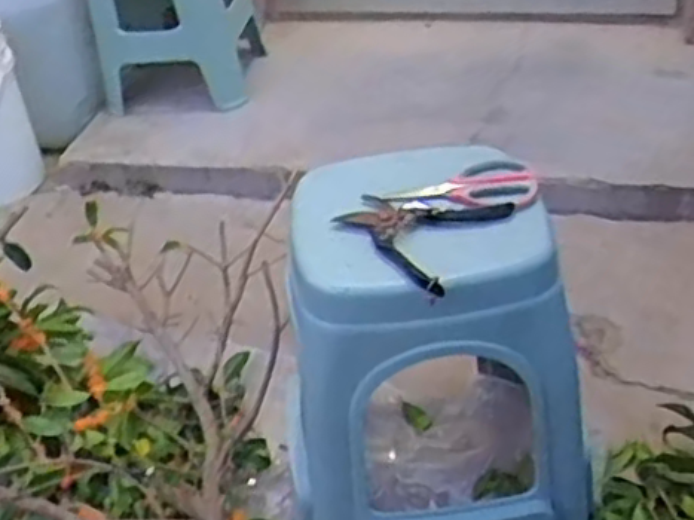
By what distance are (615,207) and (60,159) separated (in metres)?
1.386

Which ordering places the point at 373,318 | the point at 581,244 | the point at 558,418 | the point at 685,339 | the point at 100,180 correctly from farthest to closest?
the point at 100,180 → the point at 581,244 → the point at 685,339 → the point at 558,418 → the point at 373,318

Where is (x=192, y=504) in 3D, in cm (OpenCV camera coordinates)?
(-19.1, 30.2, 110.6)

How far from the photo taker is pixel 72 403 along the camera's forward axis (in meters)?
1.369

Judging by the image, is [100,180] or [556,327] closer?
[556,327]

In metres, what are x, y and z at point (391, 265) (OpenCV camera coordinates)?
(0.045, 0.005, 0.890)

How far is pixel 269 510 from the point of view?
122.8cm

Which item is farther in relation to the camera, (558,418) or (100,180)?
(100,180)

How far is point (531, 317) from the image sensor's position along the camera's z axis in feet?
2.980

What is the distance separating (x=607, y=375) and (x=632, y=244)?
1.220 feet

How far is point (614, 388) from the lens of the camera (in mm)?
1386

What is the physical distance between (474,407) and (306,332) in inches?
17.75

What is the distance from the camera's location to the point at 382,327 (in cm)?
88.6

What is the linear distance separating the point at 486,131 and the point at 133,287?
0.983 m

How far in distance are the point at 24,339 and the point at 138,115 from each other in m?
1.002

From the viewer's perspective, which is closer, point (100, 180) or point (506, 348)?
point (506, 348)

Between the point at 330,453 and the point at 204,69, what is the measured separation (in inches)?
56.69

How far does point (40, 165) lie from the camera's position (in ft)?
7.492

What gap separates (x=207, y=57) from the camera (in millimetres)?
2222

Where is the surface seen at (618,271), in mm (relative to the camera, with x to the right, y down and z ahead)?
(500, 20, 1619)

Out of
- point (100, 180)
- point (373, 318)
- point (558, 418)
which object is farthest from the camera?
point (100, 180)

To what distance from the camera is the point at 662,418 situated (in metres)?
1.271

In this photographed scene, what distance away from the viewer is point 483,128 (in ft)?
7.011
